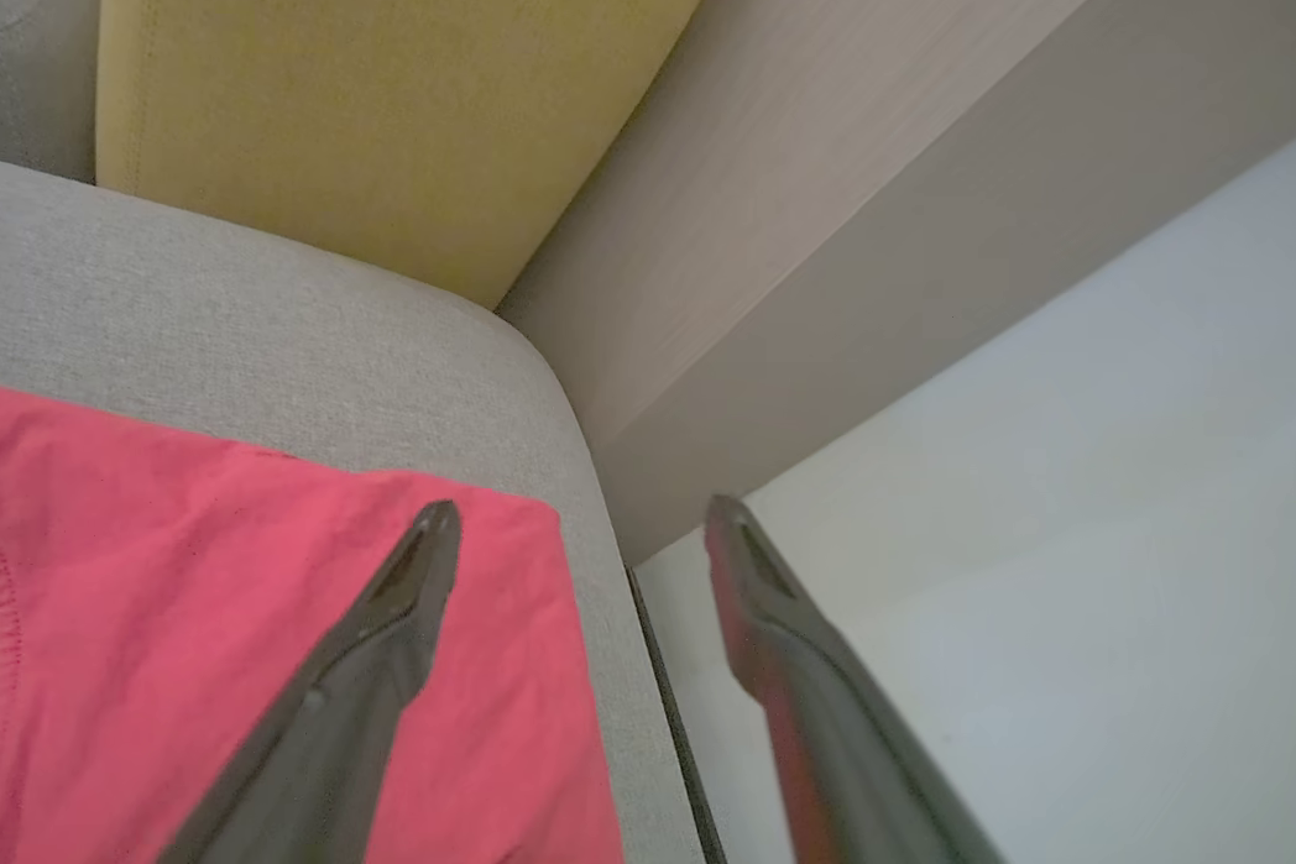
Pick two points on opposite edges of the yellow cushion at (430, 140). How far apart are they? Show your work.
True size ≈ 32.9 cm
Endpoints: (97, 140), (611, 140)
Size in pixels = 611 - 97 = 514 px
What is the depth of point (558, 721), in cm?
23.6
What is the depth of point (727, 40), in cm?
38.6
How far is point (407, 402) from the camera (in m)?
0.329
